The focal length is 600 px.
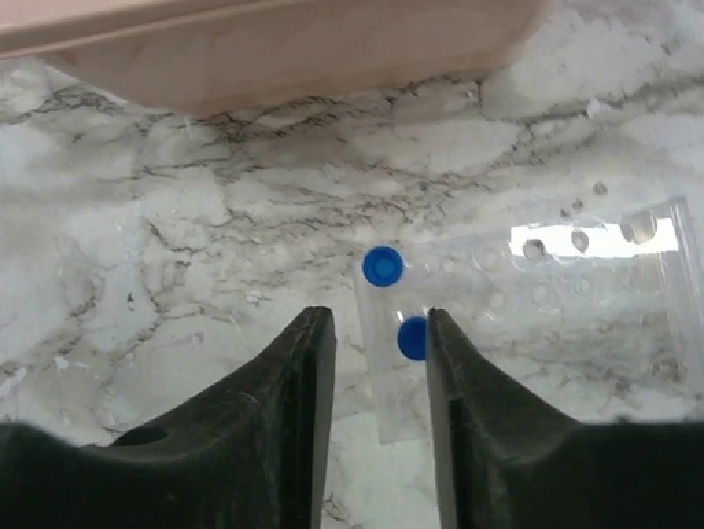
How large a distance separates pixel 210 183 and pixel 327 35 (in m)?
0.127

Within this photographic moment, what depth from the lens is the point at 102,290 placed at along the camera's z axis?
296mm

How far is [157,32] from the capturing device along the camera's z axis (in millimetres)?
162

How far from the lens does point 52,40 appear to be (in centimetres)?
14.9

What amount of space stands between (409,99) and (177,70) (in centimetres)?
11.2

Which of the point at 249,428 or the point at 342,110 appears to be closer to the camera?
the point at 249,428

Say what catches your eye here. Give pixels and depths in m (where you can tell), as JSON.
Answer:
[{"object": "pink tub", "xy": [227, 17], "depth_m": 0.155}, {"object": "clear rack", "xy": [583, 291]}]

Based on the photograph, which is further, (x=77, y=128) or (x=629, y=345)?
(x=77, y=128)

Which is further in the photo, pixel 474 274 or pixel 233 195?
pixel 233 195

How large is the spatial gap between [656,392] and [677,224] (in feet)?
0.240

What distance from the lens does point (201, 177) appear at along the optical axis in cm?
29.0

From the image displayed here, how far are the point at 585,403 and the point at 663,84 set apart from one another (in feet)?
0.477

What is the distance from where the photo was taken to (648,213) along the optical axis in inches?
9.86

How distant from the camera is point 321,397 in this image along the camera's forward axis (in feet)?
0.401

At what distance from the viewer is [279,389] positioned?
0.094 metres

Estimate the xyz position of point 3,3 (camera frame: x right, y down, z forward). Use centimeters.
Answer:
(-8.2, -6.2, 14.5)

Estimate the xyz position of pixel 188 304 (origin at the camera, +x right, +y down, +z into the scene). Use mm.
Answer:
(-76, 19, 288)

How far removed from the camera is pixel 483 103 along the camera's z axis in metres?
0.267
